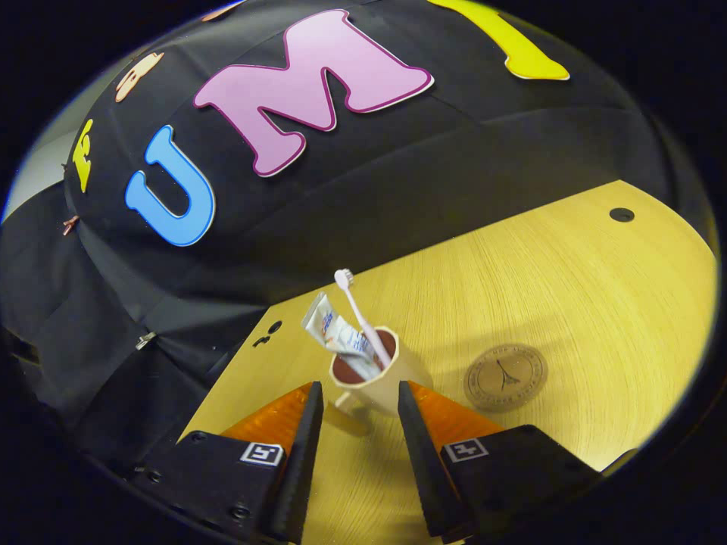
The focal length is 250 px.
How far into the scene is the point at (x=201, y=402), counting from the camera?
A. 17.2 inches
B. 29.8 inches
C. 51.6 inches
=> B. 29.8 inches
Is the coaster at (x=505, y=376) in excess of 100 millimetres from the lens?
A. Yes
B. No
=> A. Yes
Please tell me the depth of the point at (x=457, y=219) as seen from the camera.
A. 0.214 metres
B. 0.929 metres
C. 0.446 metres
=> C. 0.446 metres
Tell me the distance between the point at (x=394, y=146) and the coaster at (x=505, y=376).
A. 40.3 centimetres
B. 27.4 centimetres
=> A. 40.3 centimetres
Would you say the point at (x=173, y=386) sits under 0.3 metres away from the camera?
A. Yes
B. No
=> B. No
